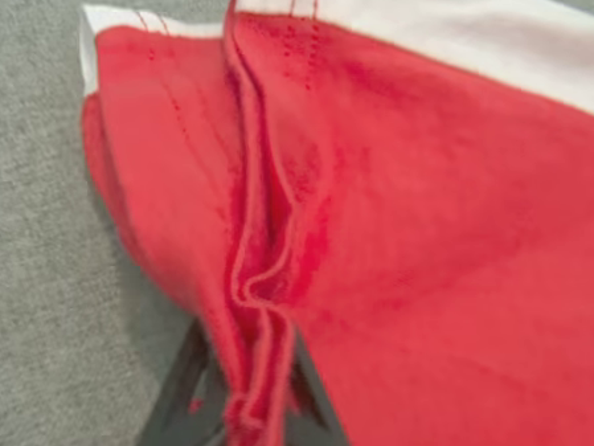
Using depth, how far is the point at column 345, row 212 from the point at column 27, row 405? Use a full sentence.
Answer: The Euclidean distance from the point at column 345, row 212 to the point at column 27, row 405 measures 6.6 cm.
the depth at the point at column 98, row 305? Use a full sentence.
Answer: Looking through the camera, the point at column 98, row 305 is about 11.3 cm away.
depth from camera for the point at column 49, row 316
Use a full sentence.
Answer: Relative to the camera, the point at column 49, row 316 sits at a depth of 11.0 cm.
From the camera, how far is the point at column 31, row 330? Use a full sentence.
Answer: The estimated depth of the point at column 31, row 330 from the camera is 10.7 cm.
